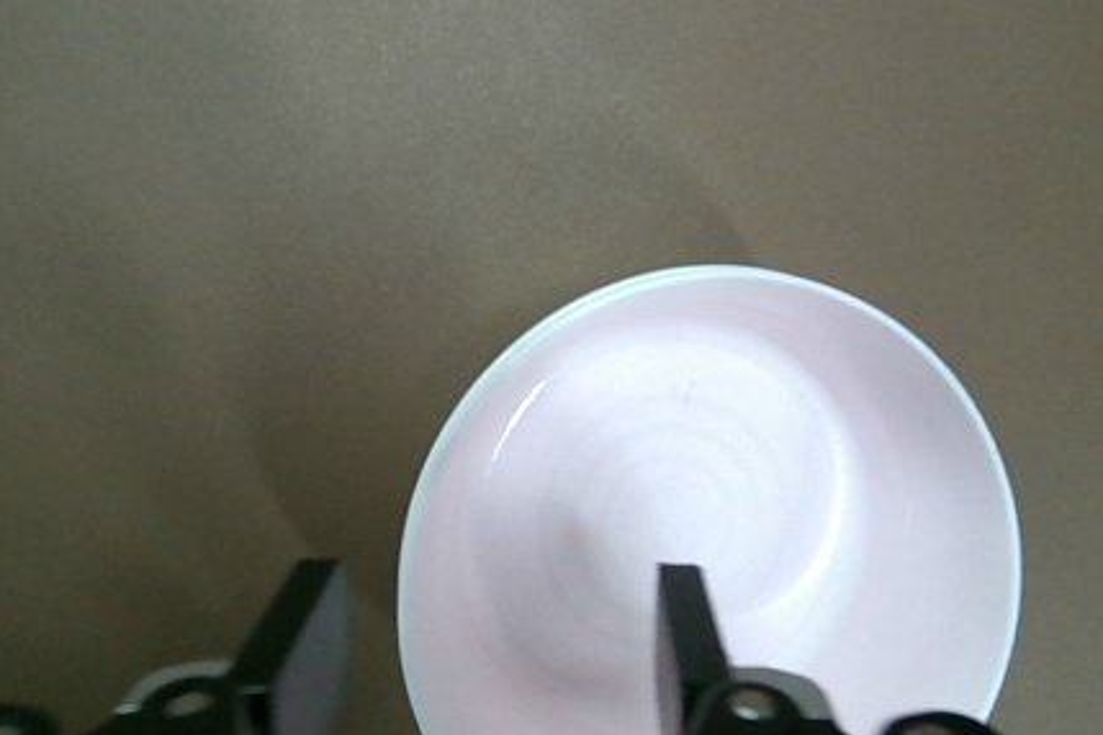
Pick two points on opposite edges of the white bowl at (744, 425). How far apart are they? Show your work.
Real size ≈ 12.1 cm
Edge pixels: (399, 638), (989, 433)
Size in the image = √((989 - 399)² + (638 - 433)²) = 625 px
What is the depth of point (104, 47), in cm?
21.0
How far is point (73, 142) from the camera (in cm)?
21.1
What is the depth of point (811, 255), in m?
0.23
